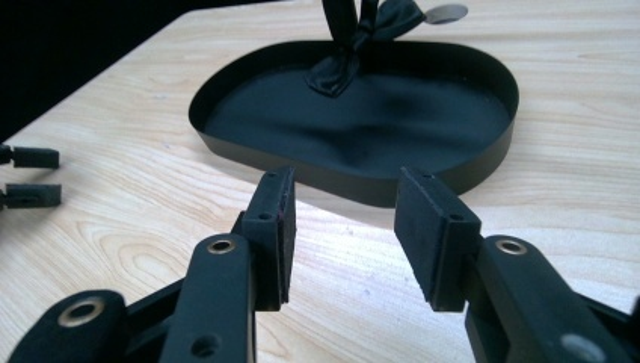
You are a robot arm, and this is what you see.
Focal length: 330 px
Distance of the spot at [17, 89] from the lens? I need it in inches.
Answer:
29.1
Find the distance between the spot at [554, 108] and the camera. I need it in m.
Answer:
0.234
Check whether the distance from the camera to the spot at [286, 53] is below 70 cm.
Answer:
Yes
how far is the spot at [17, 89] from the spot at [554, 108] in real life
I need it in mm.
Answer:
1004
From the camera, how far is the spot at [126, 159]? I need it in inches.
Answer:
14.0
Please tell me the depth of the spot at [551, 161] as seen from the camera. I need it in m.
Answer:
0.206
